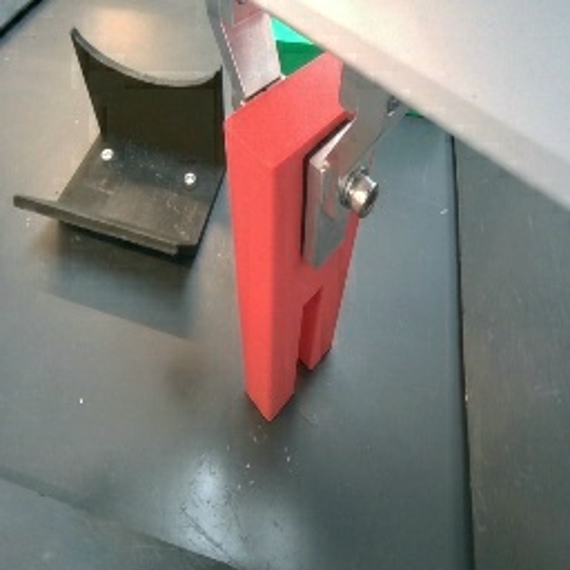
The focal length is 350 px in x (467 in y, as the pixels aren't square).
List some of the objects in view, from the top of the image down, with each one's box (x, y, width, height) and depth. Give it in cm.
1. green object: [272, 20, 51, 56]; 33.3 cm
2. black plastic holder: [13, 29, 212, 227]; 30.0 cm

